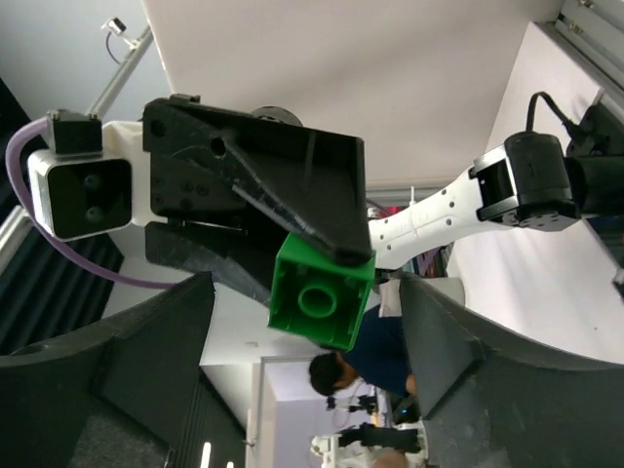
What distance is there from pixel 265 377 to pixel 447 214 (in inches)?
137.40

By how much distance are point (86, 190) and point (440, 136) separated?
614 mm

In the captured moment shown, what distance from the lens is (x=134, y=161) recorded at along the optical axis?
0.682 ft

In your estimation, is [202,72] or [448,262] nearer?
[202,72]

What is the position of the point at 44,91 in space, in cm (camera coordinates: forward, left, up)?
(249.8, 182.5, 92.5)

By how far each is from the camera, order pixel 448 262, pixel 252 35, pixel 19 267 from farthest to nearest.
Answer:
pixel 19 267
pixel 448 262
pixel 252 35

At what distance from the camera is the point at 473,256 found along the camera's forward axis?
80.6 cm

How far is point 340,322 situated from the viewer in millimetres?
135

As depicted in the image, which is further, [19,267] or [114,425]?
[19,267]

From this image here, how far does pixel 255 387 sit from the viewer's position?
350.0cm

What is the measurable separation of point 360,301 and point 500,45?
1.940 ft

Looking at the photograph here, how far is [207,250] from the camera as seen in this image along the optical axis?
0.594ft

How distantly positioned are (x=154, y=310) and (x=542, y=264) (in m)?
0.579

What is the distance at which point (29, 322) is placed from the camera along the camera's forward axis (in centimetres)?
265.8

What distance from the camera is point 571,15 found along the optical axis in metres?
0.483

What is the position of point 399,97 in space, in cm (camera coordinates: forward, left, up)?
(62.8, -12.9, 22.1)

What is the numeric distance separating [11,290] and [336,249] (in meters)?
3.289

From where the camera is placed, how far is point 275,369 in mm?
3571

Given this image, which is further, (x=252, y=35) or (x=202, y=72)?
(x=202, y=72)

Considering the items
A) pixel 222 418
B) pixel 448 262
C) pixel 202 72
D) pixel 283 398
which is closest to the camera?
pixel 202 72

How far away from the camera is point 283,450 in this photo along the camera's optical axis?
3331 millimetres

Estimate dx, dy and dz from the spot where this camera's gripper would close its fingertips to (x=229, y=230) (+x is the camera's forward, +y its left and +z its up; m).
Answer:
(0.047, 0.041, 0.019)

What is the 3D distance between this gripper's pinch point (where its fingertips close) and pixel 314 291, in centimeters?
1.4

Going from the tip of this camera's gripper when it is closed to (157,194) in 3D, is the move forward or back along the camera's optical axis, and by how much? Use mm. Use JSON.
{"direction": "forward", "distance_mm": 49}

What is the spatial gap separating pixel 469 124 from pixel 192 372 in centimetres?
66.6

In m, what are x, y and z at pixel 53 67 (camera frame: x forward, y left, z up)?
(2.385, 1.687, 1.031)

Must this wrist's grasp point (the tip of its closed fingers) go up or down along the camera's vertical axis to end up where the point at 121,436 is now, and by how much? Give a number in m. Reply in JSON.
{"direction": "down", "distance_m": 0.024}
